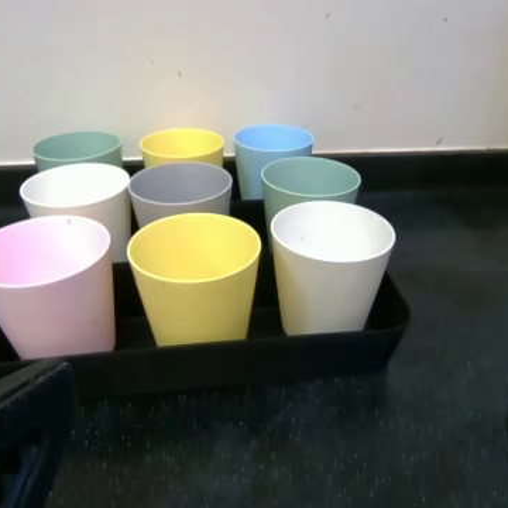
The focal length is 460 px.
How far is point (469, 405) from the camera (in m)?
0.28
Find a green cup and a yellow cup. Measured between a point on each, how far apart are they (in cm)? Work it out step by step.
Green cup: pixel (301, 178), depth: about 37.8 cm
Yellow cup: pixel (195, 249), depth: about 29.6 cm
Offset in the image plane: about 9.5 cm
Depth offset = 37.8 - 29.6 = 8.2 cm
Distance = sqrt(offset in the image plane^2 + depth offset^2) = sqrt(9.5^2 + 8.2^2) = 12.5 cm
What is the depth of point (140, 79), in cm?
44.1
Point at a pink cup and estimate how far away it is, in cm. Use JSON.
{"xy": [38, 265], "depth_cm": 27.9}
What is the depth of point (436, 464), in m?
0.25
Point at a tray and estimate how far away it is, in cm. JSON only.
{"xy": [267, 359], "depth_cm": 27.7}
